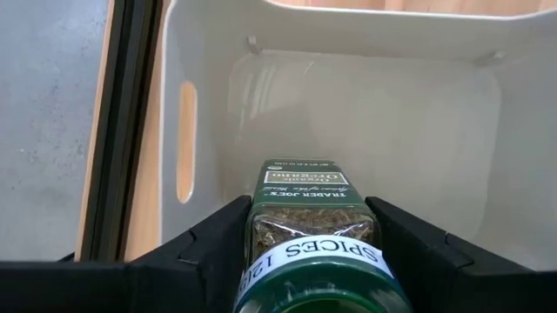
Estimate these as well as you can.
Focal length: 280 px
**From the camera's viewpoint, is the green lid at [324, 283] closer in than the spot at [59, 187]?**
yes

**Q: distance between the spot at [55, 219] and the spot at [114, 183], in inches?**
around 48.5 inches

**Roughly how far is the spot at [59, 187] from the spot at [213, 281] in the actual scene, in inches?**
around 52.7 inches

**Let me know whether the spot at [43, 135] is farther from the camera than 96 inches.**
no

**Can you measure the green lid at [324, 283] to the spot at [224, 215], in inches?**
around 1.5 inches

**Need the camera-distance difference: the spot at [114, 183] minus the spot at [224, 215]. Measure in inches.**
around 4.0 inches

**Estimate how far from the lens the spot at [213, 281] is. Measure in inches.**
around 2.7 inches

